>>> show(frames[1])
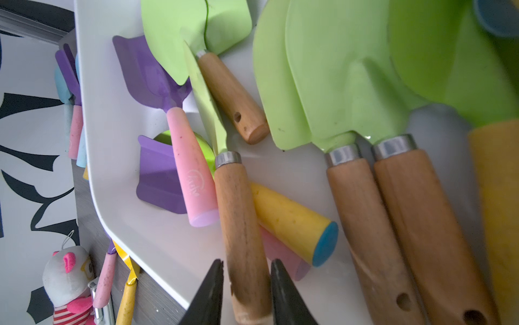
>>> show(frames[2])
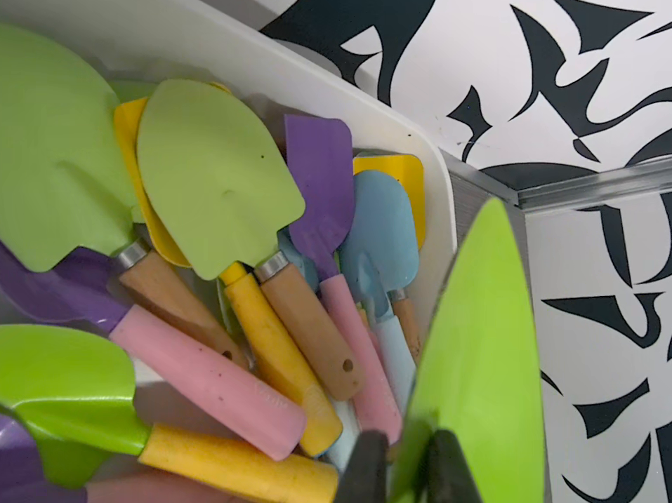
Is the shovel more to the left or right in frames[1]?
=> right
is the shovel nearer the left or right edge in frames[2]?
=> left
